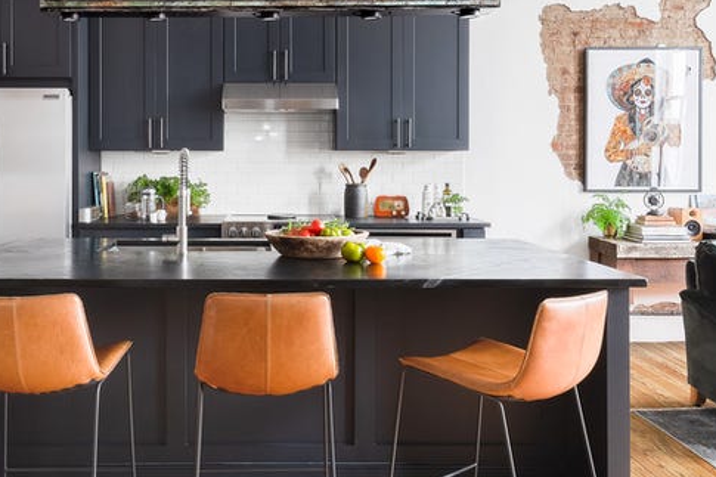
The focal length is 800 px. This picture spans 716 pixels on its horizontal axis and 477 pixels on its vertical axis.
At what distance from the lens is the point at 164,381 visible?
317 centimetres

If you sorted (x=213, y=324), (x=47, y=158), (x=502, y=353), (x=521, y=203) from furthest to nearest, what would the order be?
(x=521, y=203), (x=47, y=158), (x=502, y=353), (x=213, y=324)

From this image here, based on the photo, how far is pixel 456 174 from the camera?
5994 mm

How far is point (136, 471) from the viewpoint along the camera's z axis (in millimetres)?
3174

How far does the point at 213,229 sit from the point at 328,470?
8.89ft

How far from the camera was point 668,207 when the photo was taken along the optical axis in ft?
20.4

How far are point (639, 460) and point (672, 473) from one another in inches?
6.8

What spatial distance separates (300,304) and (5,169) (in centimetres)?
319

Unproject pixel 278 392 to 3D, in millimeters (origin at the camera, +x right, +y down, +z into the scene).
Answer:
(-256, 475, 2524)

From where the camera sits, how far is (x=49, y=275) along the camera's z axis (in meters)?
2.70

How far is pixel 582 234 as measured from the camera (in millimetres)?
6182

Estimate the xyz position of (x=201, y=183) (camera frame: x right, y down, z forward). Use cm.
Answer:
(-114, -40, 570)

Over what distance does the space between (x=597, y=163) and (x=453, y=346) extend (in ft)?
10.7

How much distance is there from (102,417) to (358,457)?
1.04m

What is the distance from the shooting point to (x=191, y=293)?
10.3 ft

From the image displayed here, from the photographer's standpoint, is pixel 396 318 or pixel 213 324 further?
pixel 396 318

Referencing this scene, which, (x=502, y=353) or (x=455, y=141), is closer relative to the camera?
(x=502, y=353)

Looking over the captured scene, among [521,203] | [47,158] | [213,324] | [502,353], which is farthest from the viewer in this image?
[521,203]

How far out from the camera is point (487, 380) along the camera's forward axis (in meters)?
2.65

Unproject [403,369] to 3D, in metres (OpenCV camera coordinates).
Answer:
(0.16, 0.48, 3.04)

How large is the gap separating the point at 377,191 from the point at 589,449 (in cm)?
331

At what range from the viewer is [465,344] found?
10.9 feet
